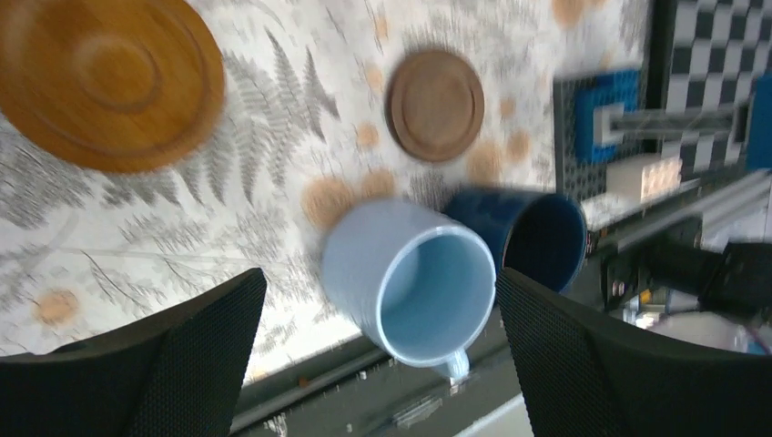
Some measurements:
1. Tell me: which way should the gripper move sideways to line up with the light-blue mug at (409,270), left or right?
right
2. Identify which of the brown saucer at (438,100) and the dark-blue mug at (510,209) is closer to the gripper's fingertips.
dark-blue mug
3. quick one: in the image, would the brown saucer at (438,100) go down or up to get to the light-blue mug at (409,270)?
down
